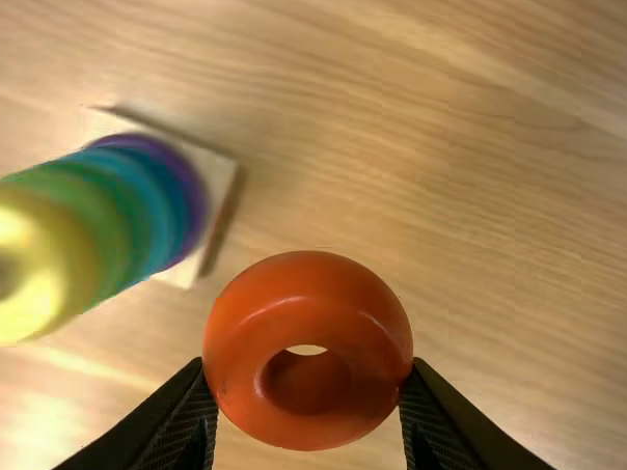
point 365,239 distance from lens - 25.9cm
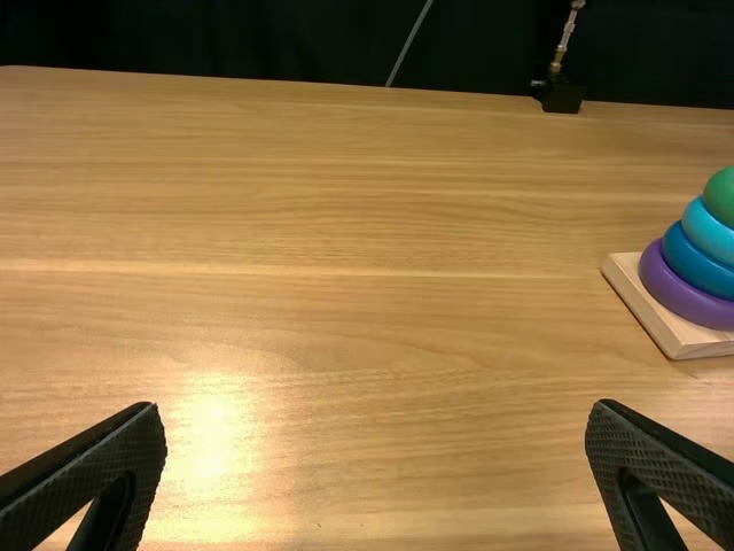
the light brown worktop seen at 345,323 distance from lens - 27.9cm
